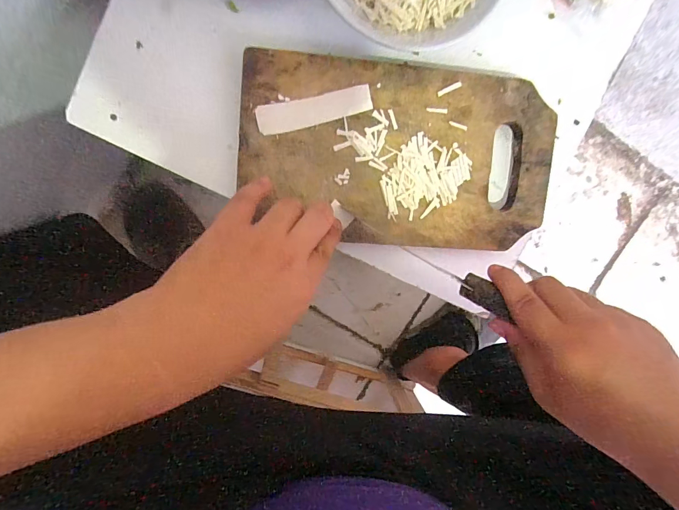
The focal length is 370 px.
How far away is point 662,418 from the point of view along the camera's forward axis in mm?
276

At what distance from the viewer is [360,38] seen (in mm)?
315

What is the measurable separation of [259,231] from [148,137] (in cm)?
15.8

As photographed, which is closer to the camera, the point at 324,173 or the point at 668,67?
the point at 324,173

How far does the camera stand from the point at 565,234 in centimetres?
73.9

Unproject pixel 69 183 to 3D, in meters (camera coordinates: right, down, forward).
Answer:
(-0.321, -0.085, 0.439)

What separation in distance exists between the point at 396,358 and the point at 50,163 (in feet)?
1.97

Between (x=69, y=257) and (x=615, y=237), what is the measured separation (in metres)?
0.95

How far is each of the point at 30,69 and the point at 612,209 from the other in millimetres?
928

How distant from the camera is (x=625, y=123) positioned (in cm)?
63.5

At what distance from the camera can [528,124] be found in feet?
1.09

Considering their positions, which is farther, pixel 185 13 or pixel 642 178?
pixel 642 178

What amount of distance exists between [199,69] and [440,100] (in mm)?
211

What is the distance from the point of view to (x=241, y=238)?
241 millimetres

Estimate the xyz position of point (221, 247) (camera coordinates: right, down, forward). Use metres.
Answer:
(-0.075, -0.005, 0.233)

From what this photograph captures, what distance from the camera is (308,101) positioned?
12.32 inches

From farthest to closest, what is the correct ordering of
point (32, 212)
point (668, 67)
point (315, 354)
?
point (315, 354) → point (668, 67) → point (32, 212)

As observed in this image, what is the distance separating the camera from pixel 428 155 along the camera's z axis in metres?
0.33

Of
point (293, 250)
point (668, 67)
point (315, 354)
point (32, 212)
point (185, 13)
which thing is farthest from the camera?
point (315, 354)

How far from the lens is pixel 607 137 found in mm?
705

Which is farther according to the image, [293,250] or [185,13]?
[185,13]

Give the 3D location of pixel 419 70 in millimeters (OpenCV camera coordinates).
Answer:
(70, -161, 321)

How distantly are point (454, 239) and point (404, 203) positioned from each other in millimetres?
59
